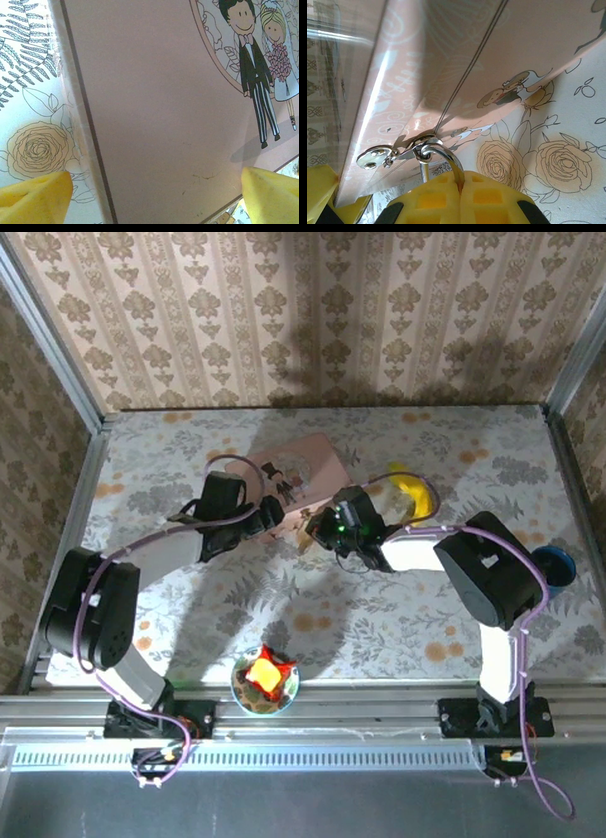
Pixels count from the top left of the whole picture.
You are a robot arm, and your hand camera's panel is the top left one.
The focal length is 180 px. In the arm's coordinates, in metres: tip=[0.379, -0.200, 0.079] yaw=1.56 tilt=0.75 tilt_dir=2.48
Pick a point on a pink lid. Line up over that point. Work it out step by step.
Pink lid: pixel (159, 93)
Spot straight below the gripper: (154, 178)
Offset right in the picture ~ -0.005 m (measured in the arm's xy plane; from this camera angle, the point appears right of the landing spot)
Offset up in the picture ~ 0.041 m
Picture right, in the arm's axes = (cos(yaw), sin(yaw)) = (cos(1.56), sin(1.56)) = (0.011, 1.000)
Picture up, in the arm's axes = (-sin(yaw), cos(yaw)) = (-1.000, 0.011)
Move = offset right * picture right + offset up * picture up = -0.005 * (0.011, 1.000) + 0.041 * (-1.000, 0.011) = (-0.041, -0.005) m
Target = tip + move = (0.379, -0.200) + (-0.041, -0.005) = (0.338, -0.205) m
Length of the move = sqrt((-0.041)**2 + (-0.005)**2) = 0.041 m
Lined up already (within 0.02 m)? 0.041 >= 0.02, so no
